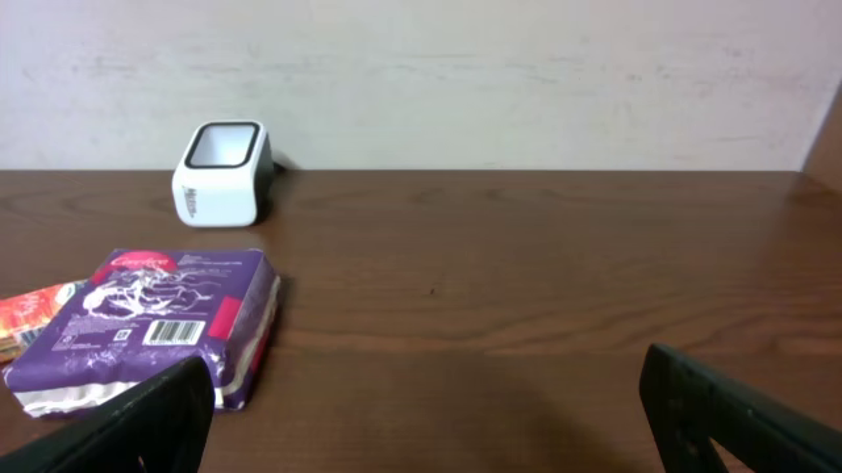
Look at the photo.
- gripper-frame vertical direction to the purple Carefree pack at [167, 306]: Down.
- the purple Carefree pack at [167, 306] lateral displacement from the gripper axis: Left: 16.2 cm.
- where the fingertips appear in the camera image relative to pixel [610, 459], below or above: Above.
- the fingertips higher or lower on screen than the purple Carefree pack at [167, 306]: Lower.
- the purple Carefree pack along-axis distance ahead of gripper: 15.6 cm.
